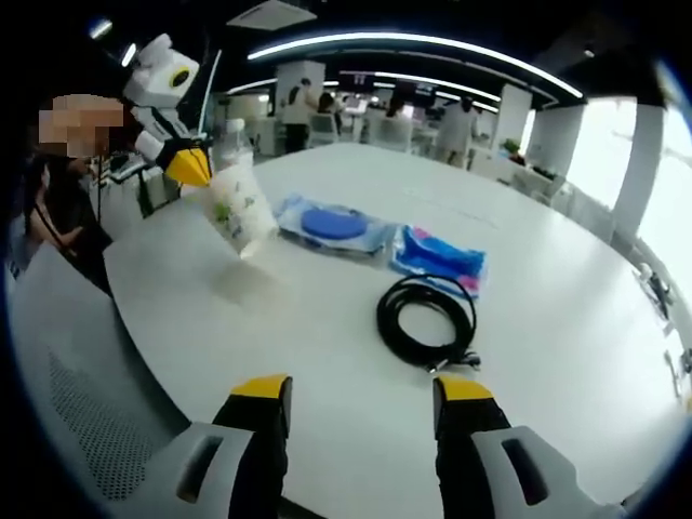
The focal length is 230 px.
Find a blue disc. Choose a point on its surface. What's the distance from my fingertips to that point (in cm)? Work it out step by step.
Where the fingertips would meet: at (376, 362), depth ≈ 12.8 cm
Blue disc: at (325, 224), depth ≈ 35.0 cm
Ahead = object depth - fingertip depth = 35.0 - 12.8 = 22.2 cm
Right of the fingertips ≈ -6.0 cm
Down from the fingertips ≈ -12.5 cm
Total distance = sqrt(ahead^2 + right^2 + down^2) = sqrt(22.2^2 + (-6.0)^2 + (-12.5)^2) = 26.2 cm
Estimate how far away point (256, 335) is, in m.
0.202
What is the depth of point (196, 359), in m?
0.167
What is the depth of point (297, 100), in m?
2.401
